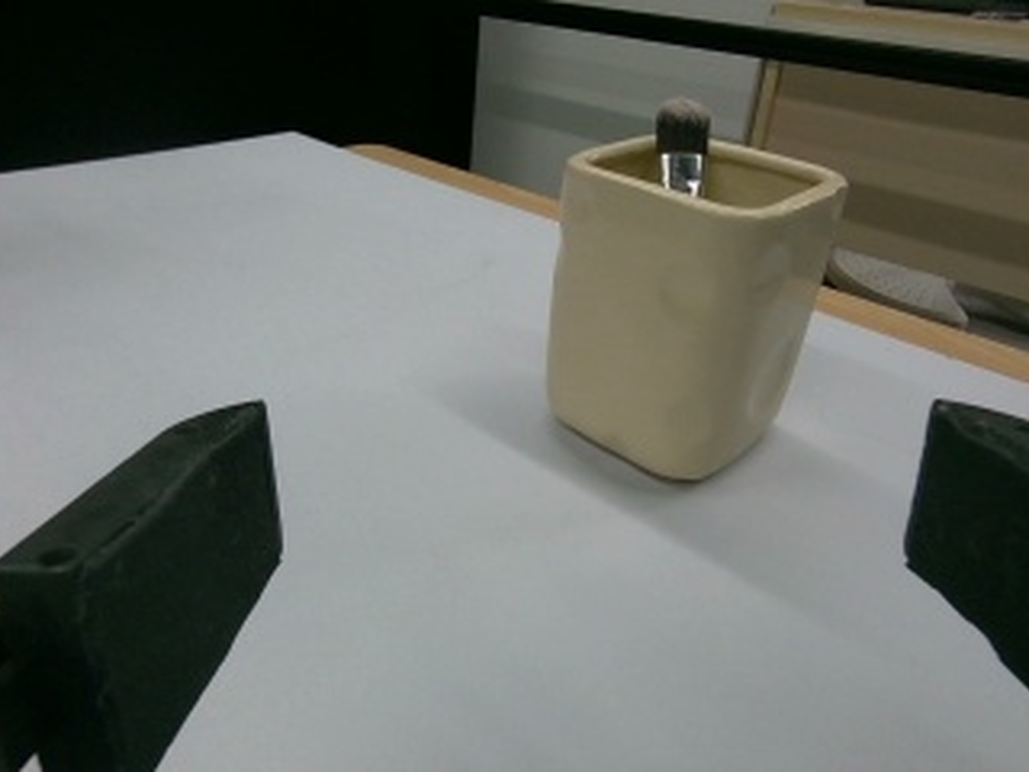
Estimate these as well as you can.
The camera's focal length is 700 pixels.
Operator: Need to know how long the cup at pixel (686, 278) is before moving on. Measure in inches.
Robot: It measures roughly 5.1 in.
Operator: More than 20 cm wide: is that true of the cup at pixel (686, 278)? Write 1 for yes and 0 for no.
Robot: 0
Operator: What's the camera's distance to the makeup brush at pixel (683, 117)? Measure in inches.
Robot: Approximately 10.6 in.
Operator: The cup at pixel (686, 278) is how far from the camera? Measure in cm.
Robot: It's 21.5 cm away.
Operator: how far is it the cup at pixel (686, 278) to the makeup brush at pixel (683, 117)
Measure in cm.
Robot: Close to 9.0 cm.
